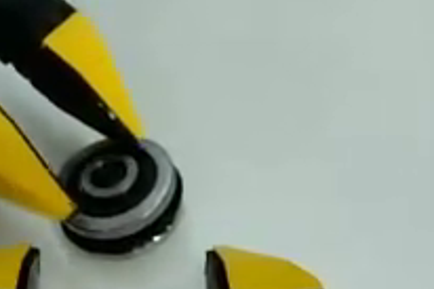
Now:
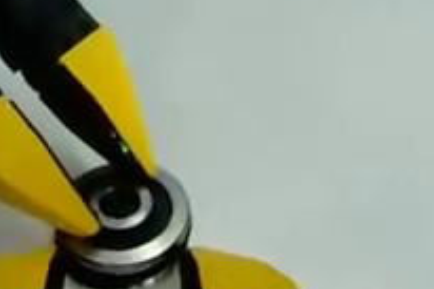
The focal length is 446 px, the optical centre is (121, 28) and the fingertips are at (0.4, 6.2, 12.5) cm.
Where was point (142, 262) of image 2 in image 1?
[130, 225]
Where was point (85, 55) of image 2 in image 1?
[67, 38]
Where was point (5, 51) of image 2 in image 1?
out of view
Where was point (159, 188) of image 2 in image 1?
[143, 155]
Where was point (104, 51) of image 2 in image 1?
[83, 33]
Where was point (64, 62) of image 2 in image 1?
[48, 45]
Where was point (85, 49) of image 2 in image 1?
[65, 32]
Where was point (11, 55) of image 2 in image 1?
[1, 51]
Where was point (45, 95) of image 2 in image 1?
[36, 82]
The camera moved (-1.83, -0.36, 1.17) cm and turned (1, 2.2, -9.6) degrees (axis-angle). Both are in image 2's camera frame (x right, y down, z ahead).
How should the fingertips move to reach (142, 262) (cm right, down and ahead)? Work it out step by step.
Same point in image 1: (130, 225)
Lens distortion: large, but it mostly cancels out here
Without the rotation = (130, 225) rotated by (-1, -2.2, 9.6) degrees = (79, 232)
Shift in x = 79 - 142 = -63 px
Pixels from centre = 79 - 121 = -42 px
Depth = (focal length * move right - pixels from centre * move ahead) / shift = (446 * (-1.83) - (-42) * 1.17) / (-63) = (-816.18 - (-49.14)) / (-63) = -767.04 / (-63) = 12.2 cm
Right of the camera ~ 0.7 cm
Down from the camera ~ 7.1 cm
Offset = (right, down, depth) - fingertips = (0.7, 7.1, 12.2) - (0.4, 6.2, 12.5) = (0.3, 0.9, -0.3) cm
If I closed now, would that point be between the fingertips? yes
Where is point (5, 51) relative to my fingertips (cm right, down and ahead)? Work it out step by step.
Same point in image 1: out of view, so can't triangulate
Depth by eye ~ 14.7 cm
Right of the camera = (x - centre x) * depth / focal length = (5 - 121) * 14.7 / 446 = -3.8 cm
Down from the camera = (y - centre y) * depth / focal length = (51 - 28) * 14.7 / 446 = 0.8 cm
Offset = (right, down, depth) - fingertips = (-3.8, 0.8, 14.7) - (0.4, 6.2, 12.5) = (-4.2, -5.4, 2.2) cm
If I closed now, would that point be between the fingertips? no
